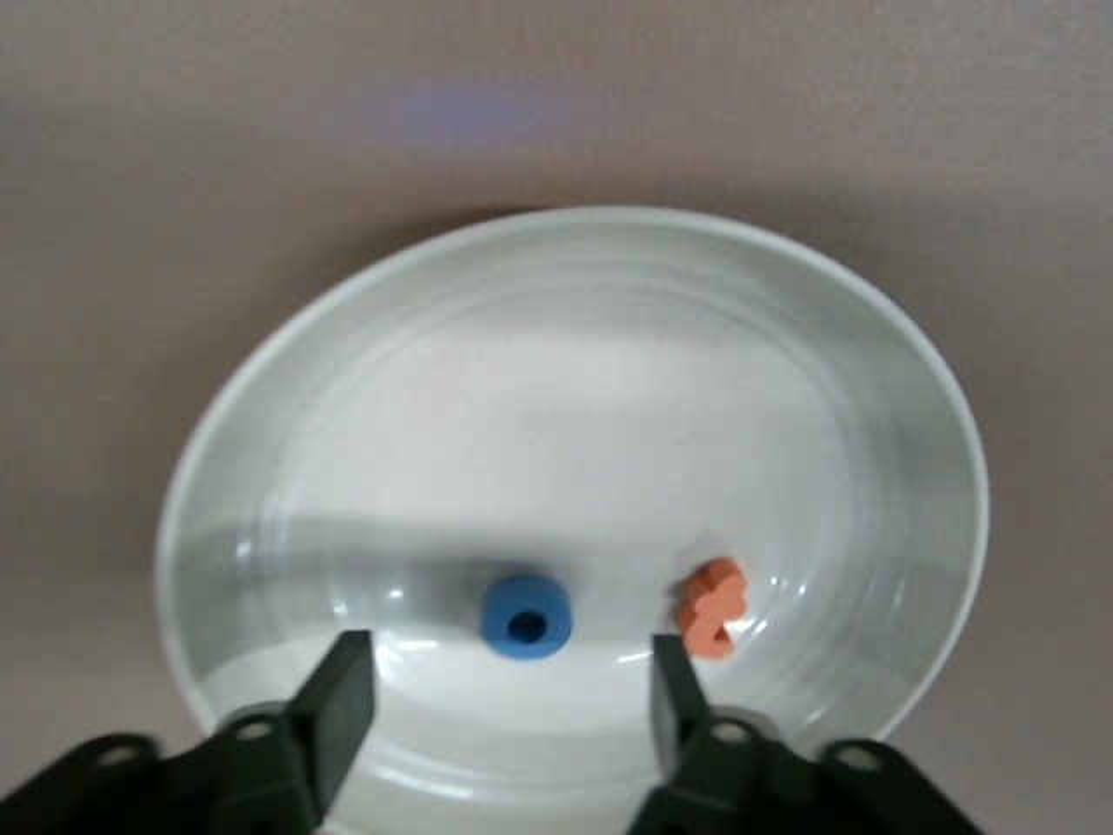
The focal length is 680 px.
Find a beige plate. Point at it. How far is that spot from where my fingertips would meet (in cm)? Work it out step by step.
Where the fingertips would meet: at (516, 665), depth: about 16.4 cm
Beige plate: at (348, 400), depth: about 15.4 cm
Ahead = object depth - fingertip depth = 15.4 - 16.4 = -1.0 cm
Right of the fingertips: about -3.8 cm
Down from the fingertips: about -6.4 cm
Total distance = sqrt(ahead^2 + right^2 + down^2) = sqrt((-1.0)^2 + (-3.8)^2 + (-6.4)^2) = 7.5 cm
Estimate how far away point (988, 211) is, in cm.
15.5
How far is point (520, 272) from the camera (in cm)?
14.1
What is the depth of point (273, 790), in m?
0.093
